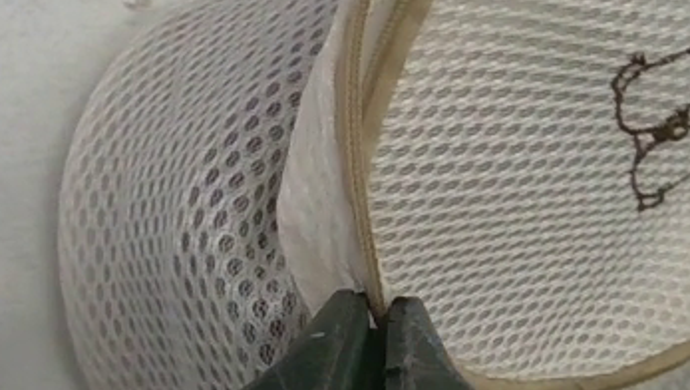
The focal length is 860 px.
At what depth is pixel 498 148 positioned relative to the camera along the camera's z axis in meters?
0.16

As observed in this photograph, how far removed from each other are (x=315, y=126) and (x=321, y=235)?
0.02 m

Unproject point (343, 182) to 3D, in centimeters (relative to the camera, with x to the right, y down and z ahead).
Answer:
(0.0, -0.2, 14.7)

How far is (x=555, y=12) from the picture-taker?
0.502ft

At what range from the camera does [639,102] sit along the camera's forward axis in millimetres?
167

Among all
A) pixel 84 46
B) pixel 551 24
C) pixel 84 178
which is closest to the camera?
pixel 551 24

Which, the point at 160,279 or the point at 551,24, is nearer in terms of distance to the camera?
the point at 551,24

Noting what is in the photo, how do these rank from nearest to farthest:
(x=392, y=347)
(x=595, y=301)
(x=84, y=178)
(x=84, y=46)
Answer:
(x=392, y=347)
(x=595, y=301)
(x=84, y=178)
(x=84, y=46)

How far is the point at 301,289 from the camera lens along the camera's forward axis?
155 mm

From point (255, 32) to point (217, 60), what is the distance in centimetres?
1.1

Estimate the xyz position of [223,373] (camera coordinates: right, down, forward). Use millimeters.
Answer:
(-24, 36, 175)

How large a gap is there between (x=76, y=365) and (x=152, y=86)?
2.99 inches

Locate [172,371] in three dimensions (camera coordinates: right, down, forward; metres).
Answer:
(-0.037, 0.039, 0.191)

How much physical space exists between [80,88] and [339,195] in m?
0.12

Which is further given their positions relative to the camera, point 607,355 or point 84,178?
point 84,178

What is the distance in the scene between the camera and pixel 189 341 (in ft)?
0.60

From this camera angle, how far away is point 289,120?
0.17m

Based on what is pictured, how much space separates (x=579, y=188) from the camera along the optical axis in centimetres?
17.0

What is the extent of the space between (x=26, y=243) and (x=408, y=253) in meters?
0.11

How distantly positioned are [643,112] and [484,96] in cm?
3.7

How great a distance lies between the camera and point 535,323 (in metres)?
0.18

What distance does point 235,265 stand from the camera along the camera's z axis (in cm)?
16.9

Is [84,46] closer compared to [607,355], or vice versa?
[607,355]
